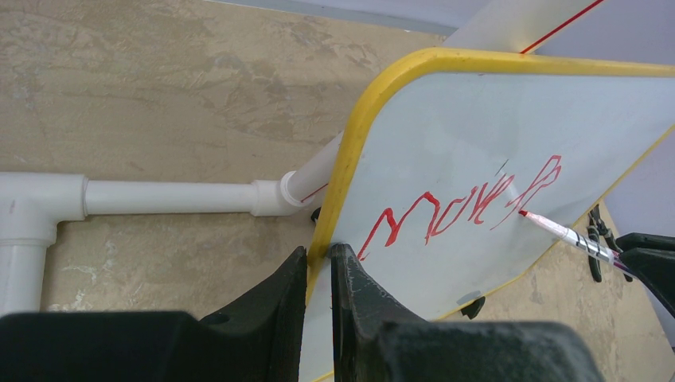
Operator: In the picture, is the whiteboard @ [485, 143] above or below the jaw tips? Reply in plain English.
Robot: In the picture, the whiteboard @ [485, 143] is above the jaw tips.
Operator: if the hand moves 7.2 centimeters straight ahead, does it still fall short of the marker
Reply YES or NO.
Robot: NO
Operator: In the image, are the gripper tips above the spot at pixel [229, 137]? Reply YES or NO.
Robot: NO.
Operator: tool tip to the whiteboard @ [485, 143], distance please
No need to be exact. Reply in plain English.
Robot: Estimated at 9 centimeters.
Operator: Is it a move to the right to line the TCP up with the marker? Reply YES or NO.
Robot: YES
